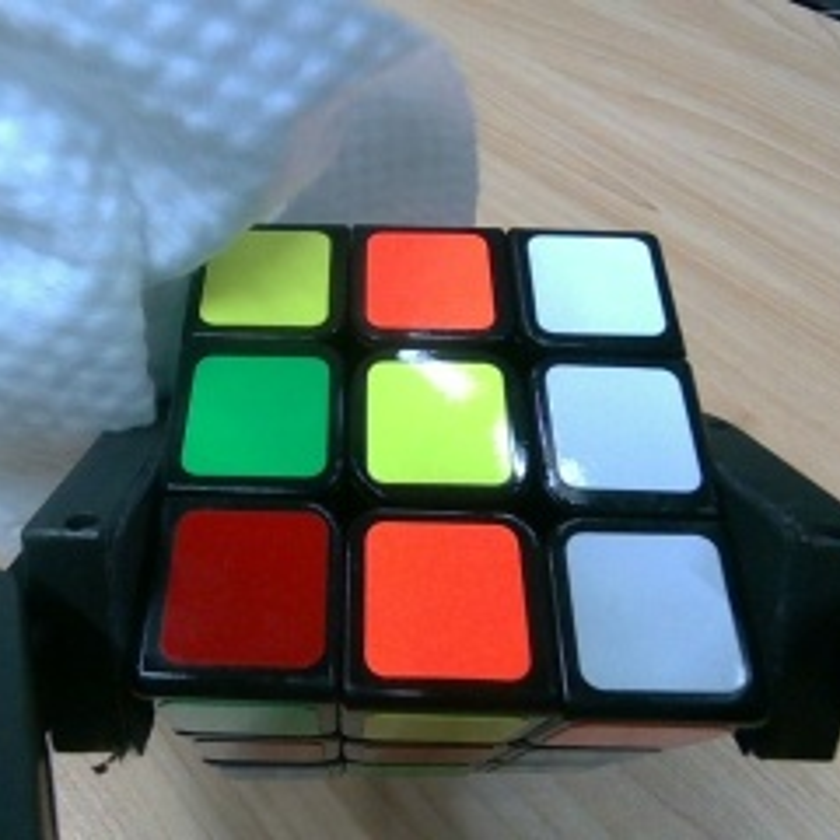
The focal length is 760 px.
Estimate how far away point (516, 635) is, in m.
0.070
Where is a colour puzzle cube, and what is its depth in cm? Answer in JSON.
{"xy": [446, 586], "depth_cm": 7.2}
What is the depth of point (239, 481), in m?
0.077
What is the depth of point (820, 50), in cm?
33.9
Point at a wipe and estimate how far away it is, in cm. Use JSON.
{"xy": [75, 134], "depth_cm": 7.9}
